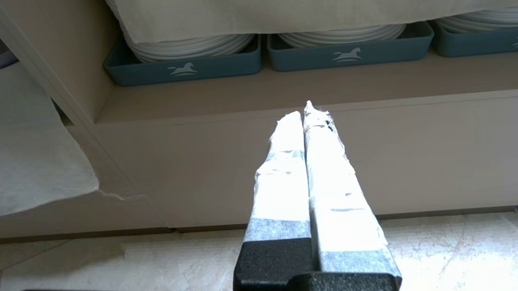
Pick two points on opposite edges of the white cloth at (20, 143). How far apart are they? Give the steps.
Real size ~ 22.1 cm
Edges: (0, 69), (37, 205)
Apparent size = sqrt((37 - 0)**2 + (205 - 69)**2) = 141 px
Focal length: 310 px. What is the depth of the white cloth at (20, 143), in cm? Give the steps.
Distance = focal length * real size / apparent size = 310 * 22.1 / 141 = 48.6 cm
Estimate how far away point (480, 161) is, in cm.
54.1
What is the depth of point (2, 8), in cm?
32.5
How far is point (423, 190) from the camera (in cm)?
61.0
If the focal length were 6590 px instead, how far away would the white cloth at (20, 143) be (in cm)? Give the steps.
Distance = focal length * real size / apparent size = 6590 * 22.1 / 141 = 1032.9 cm
